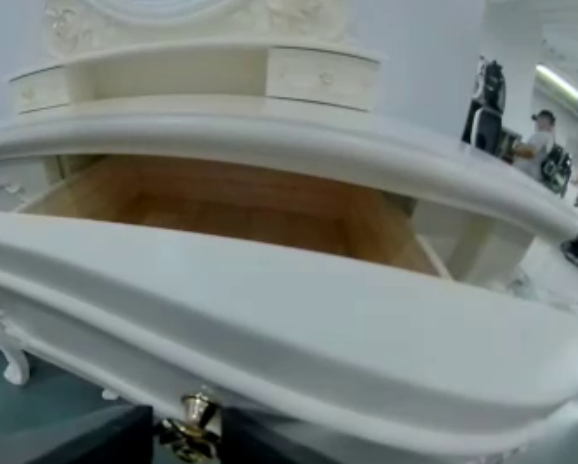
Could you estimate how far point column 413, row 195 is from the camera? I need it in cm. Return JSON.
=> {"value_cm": 17.1}
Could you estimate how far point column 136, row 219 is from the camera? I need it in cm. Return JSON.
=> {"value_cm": 28.6}
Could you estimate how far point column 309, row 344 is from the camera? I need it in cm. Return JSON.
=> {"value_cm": 7.2}
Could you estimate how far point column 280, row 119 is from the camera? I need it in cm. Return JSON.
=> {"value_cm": 15.5}
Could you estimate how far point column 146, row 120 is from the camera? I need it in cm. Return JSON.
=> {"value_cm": 15.4}
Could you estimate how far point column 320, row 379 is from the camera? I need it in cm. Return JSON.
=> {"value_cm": 7.3}
